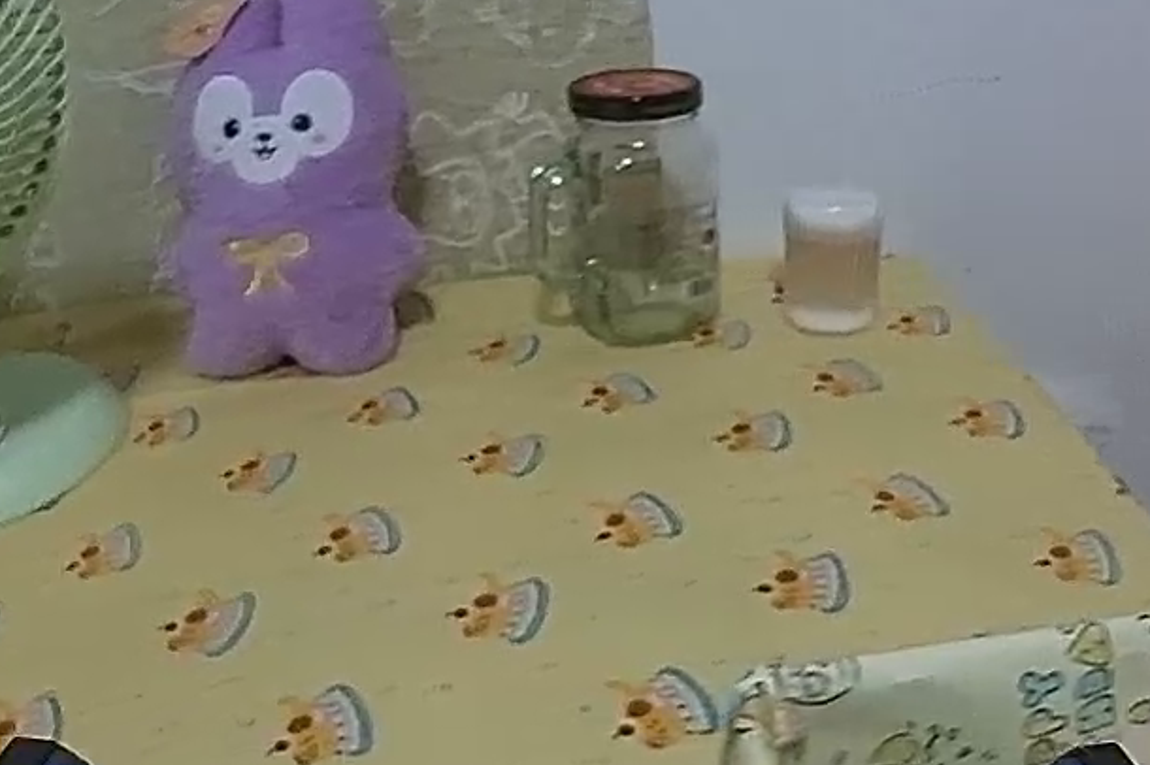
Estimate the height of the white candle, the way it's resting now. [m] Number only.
0.068
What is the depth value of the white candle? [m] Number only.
0.609
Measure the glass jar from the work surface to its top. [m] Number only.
0.136
